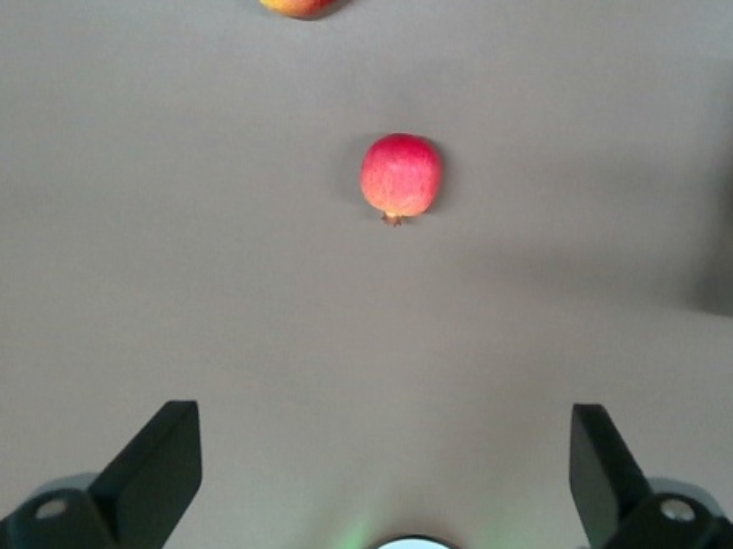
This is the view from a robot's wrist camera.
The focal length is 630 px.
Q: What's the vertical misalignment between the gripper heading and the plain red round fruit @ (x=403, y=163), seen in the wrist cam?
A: up 58 millimeters
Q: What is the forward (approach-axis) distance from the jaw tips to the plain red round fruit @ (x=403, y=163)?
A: ~414 millimeters
